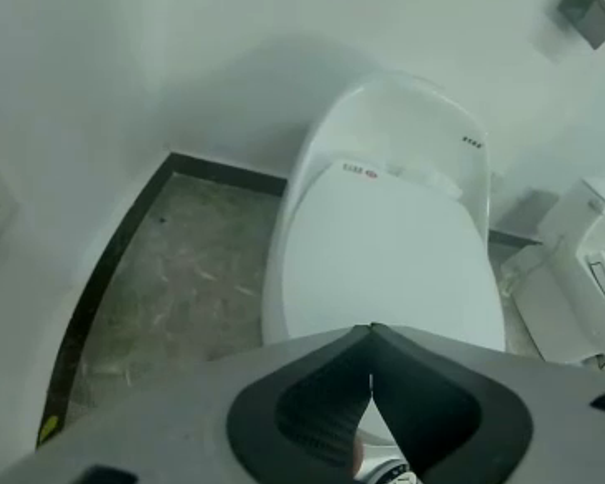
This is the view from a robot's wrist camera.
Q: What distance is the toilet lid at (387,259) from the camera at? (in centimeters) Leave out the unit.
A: 33.8
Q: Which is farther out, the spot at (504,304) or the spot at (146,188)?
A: spot at (504,304)
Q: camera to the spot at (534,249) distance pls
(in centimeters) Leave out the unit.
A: 82.5
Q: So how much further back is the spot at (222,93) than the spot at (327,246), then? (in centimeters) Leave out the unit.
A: 34.8
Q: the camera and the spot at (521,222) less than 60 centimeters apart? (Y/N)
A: N.
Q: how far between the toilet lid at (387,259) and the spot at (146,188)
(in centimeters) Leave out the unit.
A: 77.7
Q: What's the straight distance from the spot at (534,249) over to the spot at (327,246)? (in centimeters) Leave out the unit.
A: 109.3
